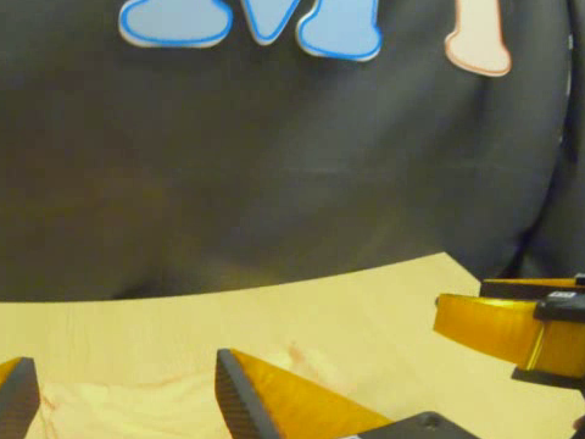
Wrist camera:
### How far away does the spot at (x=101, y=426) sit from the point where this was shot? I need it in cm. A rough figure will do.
roughly 31 cm

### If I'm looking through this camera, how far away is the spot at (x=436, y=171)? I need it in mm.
roughly 654 mm

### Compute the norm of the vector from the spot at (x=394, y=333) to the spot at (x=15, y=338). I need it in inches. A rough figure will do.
roughly 21 in

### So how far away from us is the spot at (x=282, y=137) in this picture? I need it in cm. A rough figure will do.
roughly 46 cm

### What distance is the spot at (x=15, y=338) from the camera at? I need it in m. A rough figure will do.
roughly 0.36 m

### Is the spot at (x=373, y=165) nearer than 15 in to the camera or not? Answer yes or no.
no

